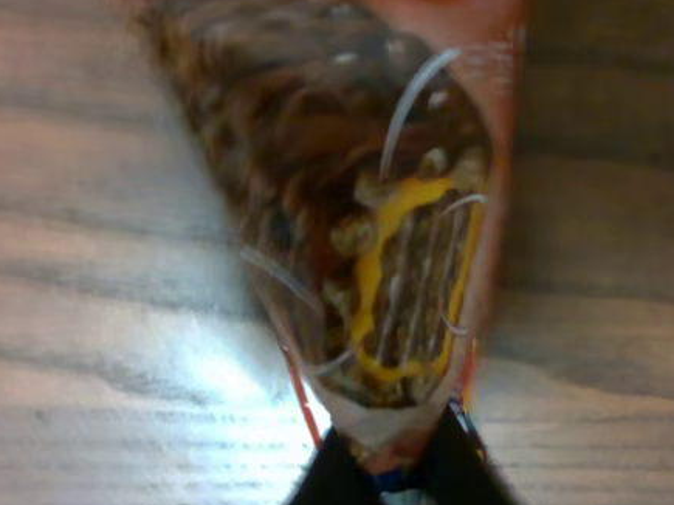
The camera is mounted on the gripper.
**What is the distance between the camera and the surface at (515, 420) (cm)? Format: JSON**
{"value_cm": 10.1}

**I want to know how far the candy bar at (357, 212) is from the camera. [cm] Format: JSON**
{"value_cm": 7.0}

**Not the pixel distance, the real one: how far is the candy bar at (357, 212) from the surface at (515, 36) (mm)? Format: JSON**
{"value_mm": 39}

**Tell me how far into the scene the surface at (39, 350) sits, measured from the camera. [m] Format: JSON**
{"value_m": 0.102}

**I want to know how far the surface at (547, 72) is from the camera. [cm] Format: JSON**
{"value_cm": 7.9}

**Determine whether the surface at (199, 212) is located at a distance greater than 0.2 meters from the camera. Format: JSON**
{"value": false}

